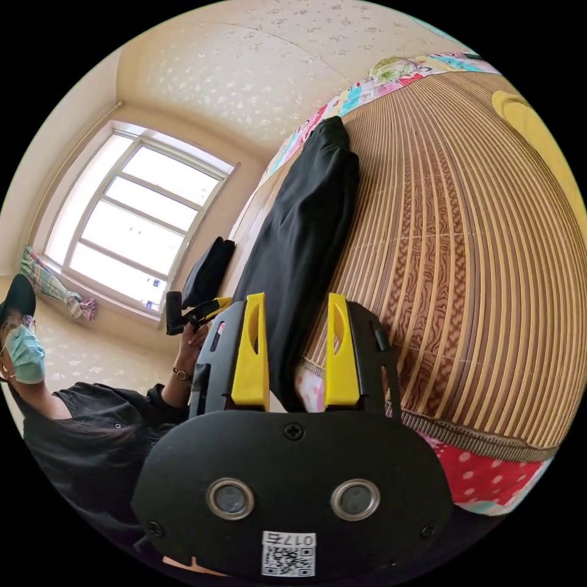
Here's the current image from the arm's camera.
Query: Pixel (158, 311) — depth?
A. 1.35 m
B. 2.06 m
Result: A. 1.35 m
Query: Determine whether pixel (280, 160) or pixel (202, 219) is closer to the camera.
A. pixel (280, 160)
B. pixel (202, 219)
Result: A. pixel (280, 160)
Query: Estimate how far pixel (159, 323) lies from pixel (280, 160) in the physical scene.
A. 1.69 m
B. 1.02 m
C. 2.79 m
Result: A. 1.69 m
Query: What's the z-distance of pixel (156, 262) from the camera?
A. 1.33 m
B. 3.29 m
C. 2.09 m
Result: A. 1.33 m
